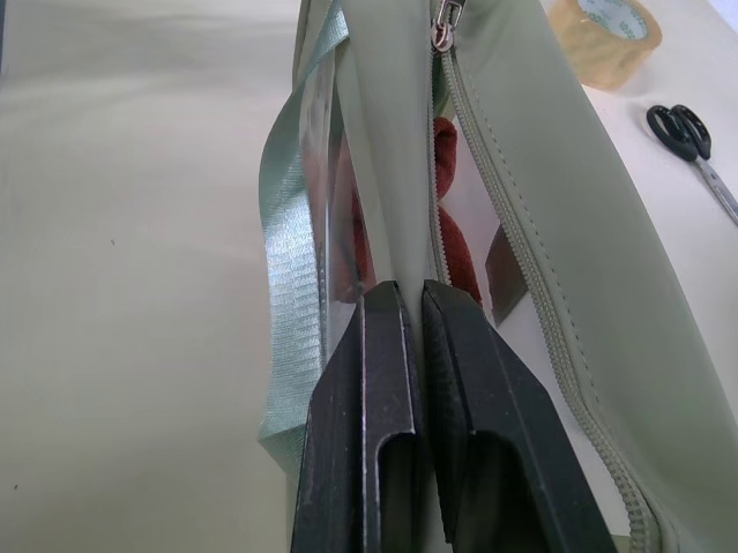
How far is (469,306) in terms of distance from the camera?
0.078 metres

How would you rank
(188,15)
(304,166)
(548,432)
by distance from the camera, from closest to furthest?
(548,432)
(304,166)
(188,15)

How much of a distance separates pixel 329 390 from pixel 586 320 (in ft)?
0.184

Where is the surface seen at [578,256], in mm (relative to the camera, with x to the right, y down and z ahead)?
(44, -4, 96)

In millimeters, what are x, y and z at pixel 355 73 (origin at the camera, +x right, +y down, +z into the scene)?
(-3, -48, 108)

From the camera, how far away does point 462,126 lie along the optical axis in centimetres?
11.1

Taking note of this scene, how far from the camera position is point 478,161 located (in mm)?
108

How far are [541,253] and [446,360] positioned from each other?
1.62 inches

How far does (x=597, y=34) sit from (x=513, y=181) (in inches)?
15.22

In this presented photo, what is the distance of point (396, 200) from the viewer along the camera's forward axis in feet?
0.317

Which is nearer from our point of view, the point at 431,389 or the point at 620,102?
the point at 431,389

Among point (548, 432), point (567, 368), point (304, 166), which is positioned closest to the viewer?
point (548, 432)

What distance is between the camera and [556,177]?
0.101 meters

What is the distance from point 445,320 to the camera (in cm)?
7.5

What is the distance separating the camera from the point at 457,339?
2.77 inches

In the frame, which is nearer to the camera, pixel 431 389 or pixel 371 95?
pixel 431 389

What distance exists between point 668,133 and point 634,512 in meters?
0.458

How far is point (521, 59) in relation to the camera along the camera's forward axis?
111 millimetres

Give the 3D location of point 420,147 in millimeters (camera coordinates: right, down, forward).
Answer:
(11, -28, 98)

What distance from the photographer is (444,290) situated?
0.083 metres

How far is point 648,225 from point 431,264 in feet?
0.173

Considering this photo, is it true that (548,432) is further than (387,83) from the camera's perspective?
No

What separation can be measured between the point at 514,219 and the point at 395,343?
4.7 cm
